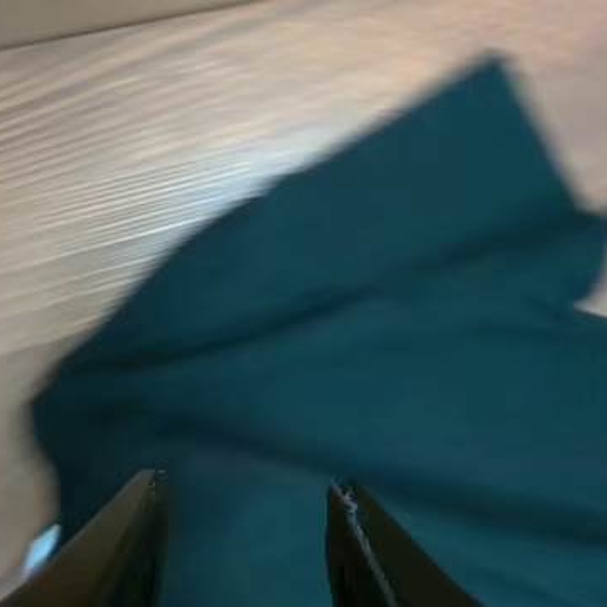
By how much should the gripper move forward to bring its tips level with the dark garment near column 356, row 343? ~192 millimeters
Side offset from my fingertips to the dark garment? right: 58 millimeters
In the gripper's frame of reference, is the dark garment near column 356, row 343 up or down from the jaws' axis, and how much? down: 80 millimeters
